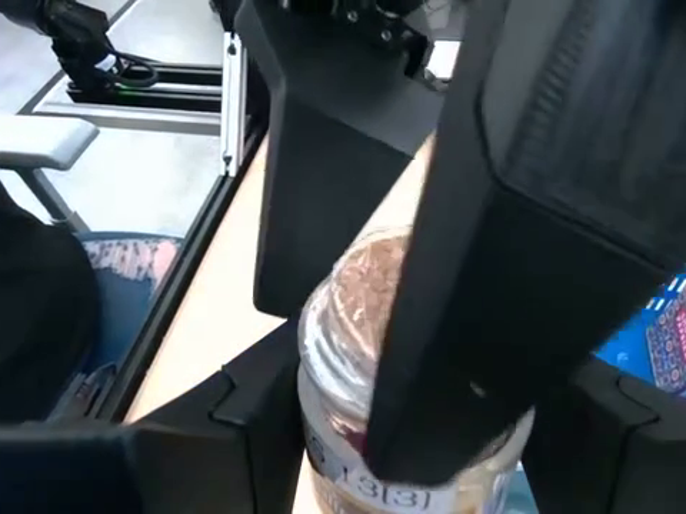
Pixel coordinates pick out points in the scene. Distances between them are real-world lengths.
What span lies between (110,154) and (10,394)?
4.911 feet

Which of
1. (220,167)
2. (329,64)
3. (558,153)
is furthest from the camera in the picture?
(220,167)

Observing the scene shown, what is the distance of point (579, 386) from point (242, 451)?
5.0cm

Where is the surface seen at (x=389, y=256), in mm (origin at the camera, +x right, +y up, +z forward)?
(8, 0, 82)

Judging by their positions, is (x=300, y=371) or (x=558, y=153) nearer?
(x=558, y=153)

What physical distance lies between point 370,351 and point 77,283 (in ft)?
2.187

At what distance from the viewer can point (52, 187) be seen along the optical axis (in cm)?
71.9

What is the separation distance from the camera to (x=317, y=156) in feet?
0.369

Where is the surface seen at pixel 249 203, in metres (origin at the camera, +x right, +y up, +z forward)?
(-0.099, 0.057, 0.504)

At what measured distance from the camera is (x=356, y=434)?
7.3cm

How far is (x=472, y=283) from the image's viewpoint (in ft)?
0.140

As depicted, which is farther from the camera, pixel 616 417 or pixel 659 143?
pixel 616 417

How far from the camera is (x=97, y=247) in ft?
2.339

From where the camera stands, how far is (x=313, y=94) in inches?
4.38

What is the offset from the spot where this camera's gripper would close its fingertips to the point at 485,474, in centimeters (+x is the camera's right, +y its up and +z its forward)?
(0.7, -1.7, -3.5)

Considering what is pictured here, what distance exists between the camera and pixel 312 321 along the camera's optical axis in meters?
0.080

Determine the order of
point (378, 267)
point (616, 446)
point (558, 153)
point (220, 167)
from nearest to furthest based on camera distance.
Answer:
1. point (558, 153)
2. point (616, 446)
3. point (378, 267)
4. point (220, 167)

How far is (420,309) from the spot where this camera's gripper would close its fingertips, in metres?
0.063

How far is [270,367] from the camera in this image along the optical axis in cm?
7.6

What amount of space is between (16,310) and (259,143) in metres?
0.340

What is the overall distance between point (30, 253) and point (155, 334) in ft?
0.931

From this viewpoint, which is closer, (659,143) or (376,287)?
(659,143)

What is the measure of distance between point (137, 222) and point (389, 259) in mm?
1667

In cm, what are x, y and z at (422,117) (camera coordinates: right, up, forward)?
(2.1, 3.8, 12.4)

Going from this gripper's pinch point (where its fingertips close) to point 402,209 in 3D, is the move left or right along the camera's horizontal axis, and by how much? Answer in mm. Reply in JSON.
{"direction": "right", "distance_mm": 43}

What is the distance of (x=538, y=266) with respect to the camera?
4.3 centimetres

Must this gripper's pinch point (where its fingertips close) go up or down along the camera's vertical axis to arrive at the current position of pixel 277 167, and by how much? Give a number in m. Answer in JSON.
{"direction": "up", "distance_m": 0.039}
